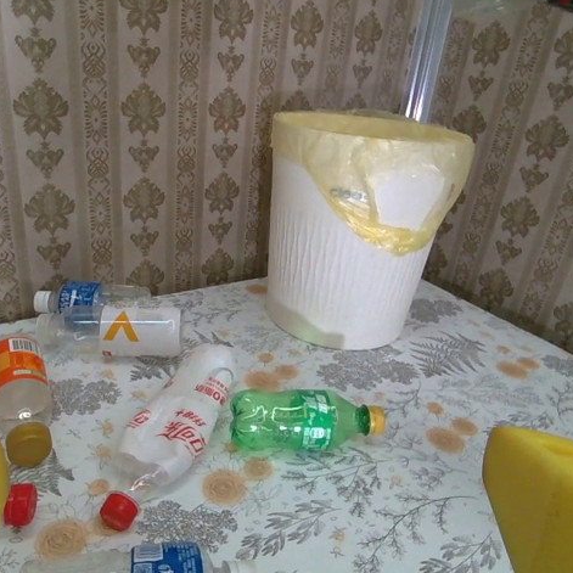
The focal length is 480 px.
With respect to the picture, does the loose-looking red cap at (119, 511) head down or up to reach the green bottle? Up.
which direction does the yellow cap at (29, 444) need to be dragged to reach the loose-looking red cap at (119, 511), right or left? Right.
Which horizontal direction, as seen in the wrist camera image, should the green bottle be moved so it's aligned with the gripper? Left.
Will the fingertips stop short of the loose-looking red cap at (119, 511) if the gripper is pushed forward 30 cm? No.
